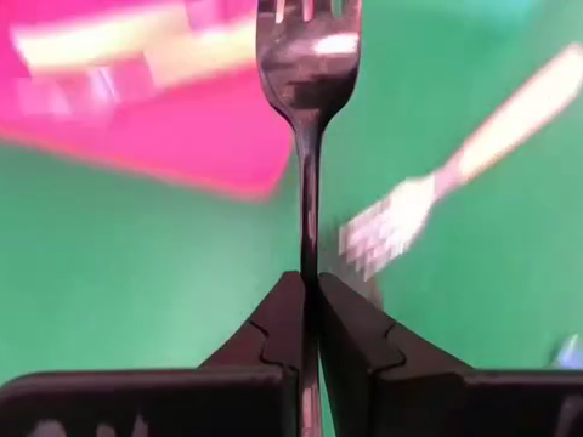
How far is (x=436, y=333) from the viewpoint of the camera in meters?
0.214

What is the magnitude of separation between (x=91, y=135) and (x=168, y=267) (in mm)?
100

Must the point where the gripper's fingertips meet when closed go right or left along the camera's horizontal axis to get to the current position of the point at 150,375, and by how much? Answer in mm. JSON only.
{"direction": "left", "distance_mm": 18}

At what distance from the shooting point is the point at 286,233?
22.9 cm

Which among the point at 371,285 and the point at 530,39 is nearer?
the point at 371,285

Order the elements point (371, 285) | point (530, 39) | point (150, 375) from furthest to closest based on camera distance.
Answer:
point (530, 39) → point (371, 285) → point (150, 375)

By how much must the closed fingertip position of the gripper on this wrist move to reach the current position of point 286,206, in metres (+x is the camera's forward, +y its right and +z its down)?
(0.124, -0.009, -0.027)

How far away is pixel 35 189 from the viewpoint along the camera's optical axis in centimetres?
22.9

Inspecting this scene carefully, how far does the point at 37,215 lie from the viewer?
0.733 feet

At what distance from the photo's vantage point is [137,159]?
0.237 m

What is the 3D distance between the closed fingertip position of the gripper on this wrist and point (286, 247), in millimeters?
116

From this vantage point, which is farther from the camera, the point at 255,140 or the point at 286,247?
the point at 255,140

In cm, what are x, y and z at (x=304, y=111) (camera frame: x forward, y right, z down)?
(9.6, 0.3, -2.6)

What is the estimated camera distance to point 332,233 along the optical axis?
0.754 feet

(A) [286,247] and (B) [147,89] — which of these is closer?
(A) [286,247]

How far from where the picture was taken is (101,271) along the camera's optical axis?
216mm

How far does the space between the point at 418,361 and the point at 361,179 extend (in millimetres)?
189

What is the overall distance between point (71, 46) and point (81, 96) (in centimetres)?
3.2

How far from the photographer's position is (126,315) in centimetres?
20.9

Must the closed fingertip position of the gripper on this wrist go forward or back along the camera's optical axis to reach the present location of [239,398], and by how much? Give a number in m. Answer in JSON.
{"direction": "back", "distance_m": 0.074}

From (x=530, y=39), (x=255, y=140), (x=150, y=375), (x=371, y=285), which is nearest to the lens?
(x=150, y=375)

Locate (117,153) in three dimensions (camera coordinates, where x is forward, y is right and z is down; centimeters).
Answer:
(23.8, -10.8, -4.0)

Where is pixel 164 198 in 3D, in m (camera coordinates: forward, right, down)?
(0.231, -0.076, -0.012)

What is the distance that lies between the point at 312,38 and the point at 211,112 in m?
0.170

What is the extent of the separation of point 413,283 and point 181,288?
12.9 cm

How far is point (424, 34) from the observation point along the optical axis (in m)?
0.282
